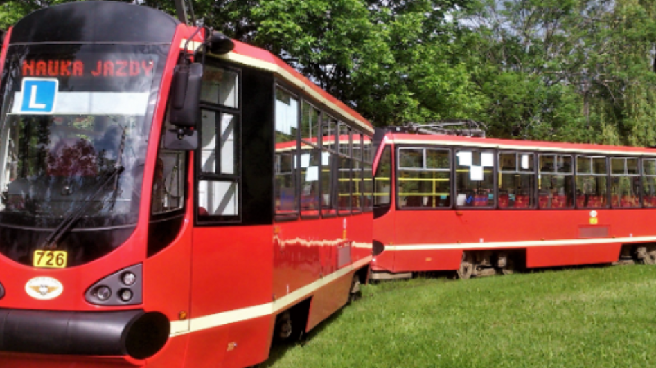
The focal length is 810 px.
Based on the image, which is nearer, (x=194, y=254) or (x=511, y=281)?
(x=194, y=254)

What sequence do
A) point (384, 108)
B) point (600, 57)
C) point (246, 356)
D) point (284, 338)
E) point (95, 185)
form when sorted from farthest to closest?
point (600, 57)
point (384, 108)
point (284, 338)
point (246, 356)
point (95, 185)

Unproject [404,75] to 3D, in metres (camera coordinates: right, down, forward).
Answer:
(2.02, -2.90, 21.64)

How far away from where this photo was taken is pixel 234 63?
6.93 metres

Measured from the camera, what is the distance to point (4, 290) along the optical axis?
5778 millimetres

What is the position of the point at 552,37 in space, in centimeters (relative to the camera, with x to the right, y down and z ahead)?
(818, -537, 2986)

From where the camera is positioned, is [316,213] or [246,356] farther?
[316,213]

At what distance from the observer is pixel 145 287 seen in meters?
5.79

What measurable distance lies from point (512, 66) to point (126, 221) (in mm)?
26019

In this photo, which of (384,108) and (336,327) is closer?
(336,327)

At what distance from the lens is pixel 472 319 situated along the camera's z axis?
10.8m

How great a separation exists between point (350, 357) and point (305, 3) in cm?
1209

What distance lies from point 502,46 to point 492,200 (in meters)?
13.4

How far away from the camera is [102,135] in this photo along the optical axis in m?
6.00

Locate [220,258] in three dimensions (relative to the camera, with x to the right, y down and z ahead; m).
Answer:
(-0.88, 0.61, 6.65)

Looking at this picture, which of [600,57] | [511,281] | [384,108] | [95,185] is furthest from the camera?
[600,57]

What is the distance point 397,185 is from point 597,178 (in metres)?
6.09

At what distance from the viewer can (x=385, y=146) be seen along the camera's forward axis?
1651 cm

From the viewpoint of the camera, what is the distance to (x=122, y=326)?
18.4 feet

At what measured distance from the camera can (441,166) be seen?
1707 centimetres

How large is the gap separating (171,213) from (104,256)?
64 centimetres

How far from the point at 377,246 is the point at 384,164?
1778mm

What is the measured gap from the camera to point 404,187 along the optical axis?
661 inches
